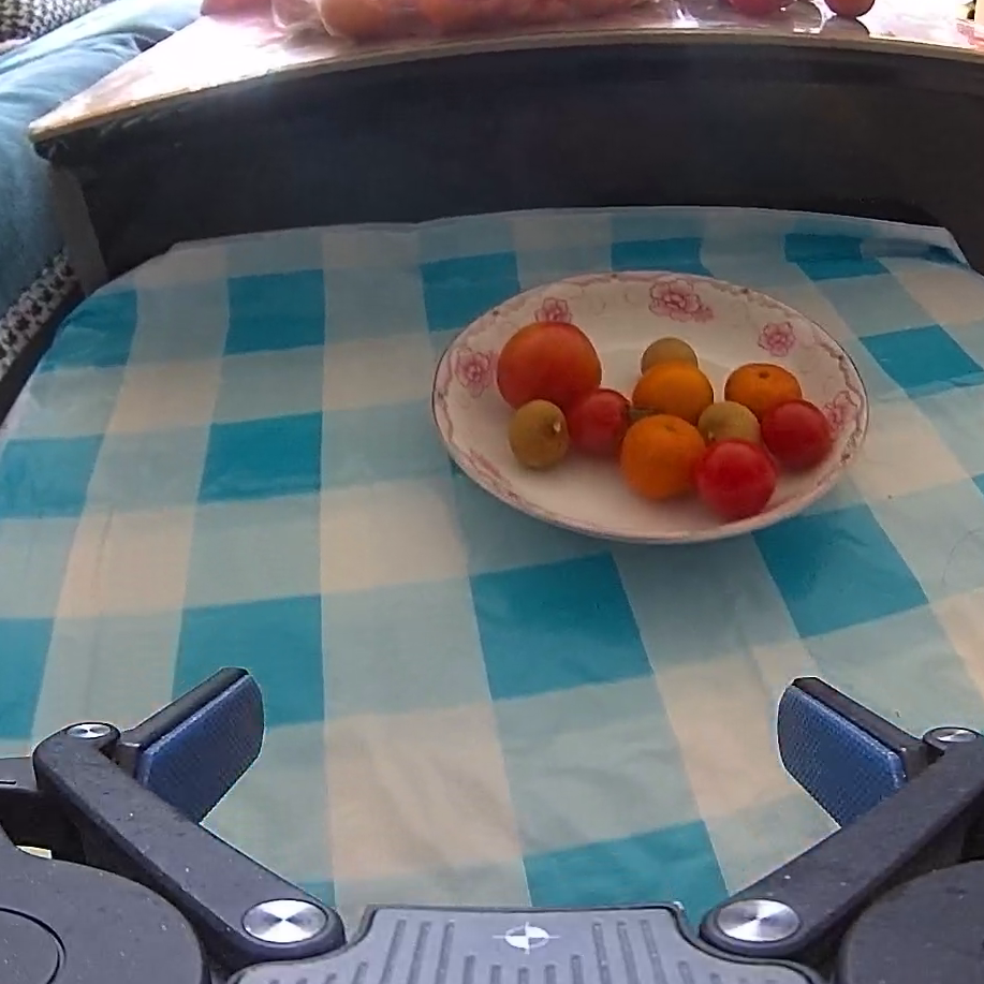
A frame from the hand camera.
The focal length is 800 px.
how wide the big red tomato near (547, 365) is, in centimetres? About 4.4 cm
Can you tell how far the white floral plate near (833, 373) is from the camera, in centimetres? About 33.3 cm
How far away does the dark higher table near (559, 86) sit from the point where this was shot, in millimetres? About 384 mm
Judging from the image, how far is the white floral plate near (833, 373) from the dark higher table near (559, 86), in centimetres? About 20.7 cm
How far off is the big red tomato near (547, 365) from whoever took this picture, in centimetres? About 32.8 cm
